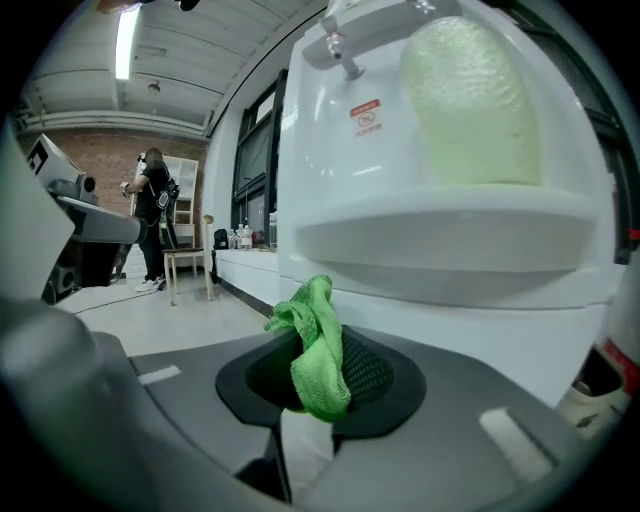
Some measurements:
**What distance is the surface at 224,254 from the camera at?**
Around 1282 millimeters.

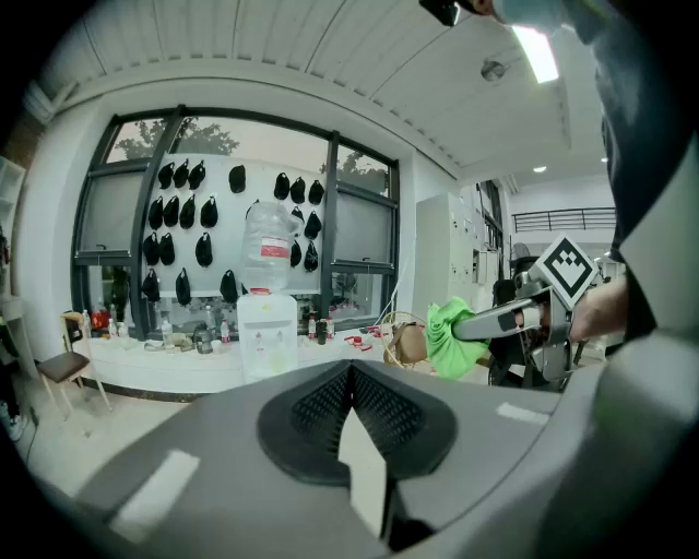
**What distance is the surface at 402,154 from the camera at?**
Around 1801 millimeters.

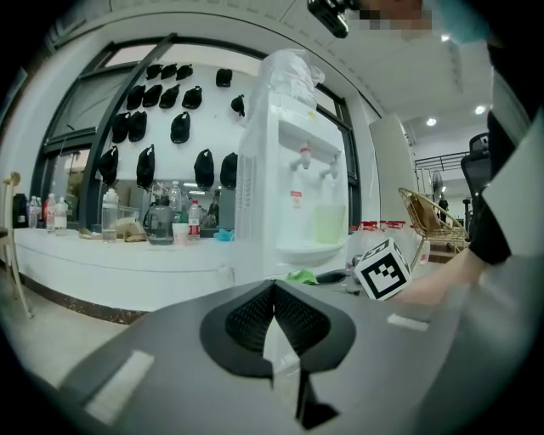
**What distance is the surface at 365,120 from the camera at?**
Around 1285 millimeters.

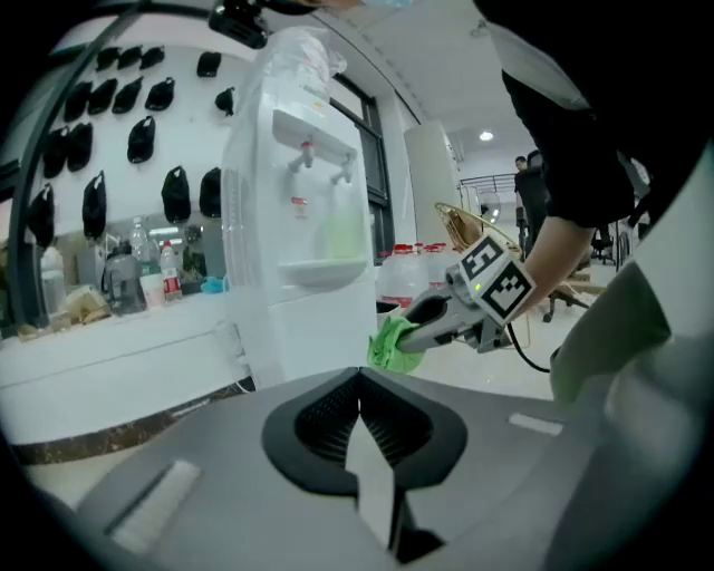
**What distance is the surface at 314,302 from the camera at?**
Around 297 millimeters.

